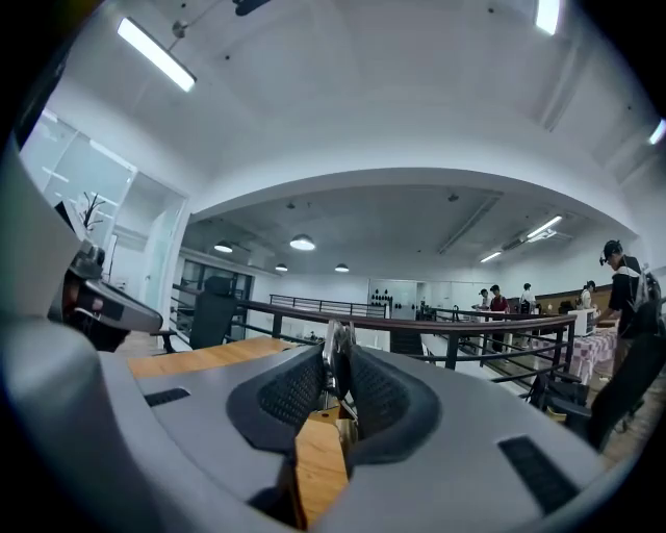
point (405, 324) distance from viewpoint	0.97 m.
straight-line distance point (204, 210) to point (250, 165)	1.37 m.
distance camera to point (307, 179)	1.87 m.
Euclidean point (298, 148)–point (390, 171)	1.49 m.
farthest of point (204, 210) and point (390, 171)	Point (204, 210).
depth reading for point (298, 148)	2.06 m.
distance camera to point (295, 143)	2.10 m.
